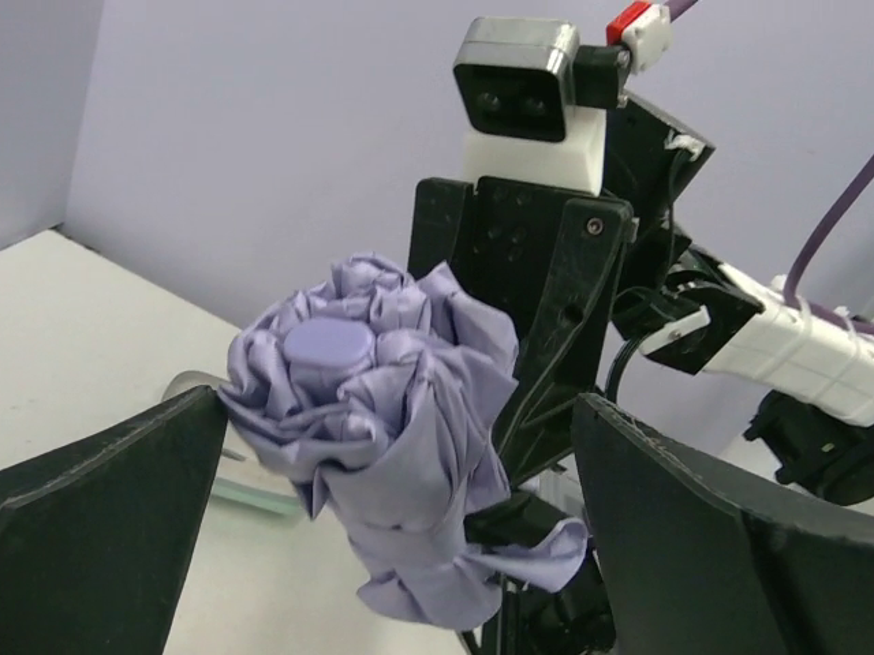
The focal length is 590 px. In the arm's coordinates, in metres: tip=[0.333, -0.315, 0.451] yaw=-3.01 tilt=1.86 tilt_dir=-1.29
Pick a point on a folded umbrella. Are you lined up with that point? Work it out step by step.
Folded umbrella: at (387, 408)
Where the gripper would land if lowered straight down: (395, 401)
Error right in the picture ~ -0.006 m
Error up in the picture ~ -0.017 m
Picture right, in the arm's axes = (cos(yaw), sin(yaw)) = (cos(-3.01), sin(-3.01)) = (-0.991, -0.131)
Picture up, in the arm's axes = (-sin(yaw), cos(yaw)) = (0.131, -0.991)
Move = error right * picture right + error up * picture up = -0.006 * (-0.991, -0.131) + (-0.017) * (0.131, -0.991) = (0.004, 0.018) m
Target = tip + move = (0.333, -0.315) + (0.004, 0.018) = (0.337, -0.297) m
Length of the move = sqrt(0.004**2 + 0.018**2) = 0.018 m
Lined up (within 0.02 m)? 0.018 < 0.02, so yes
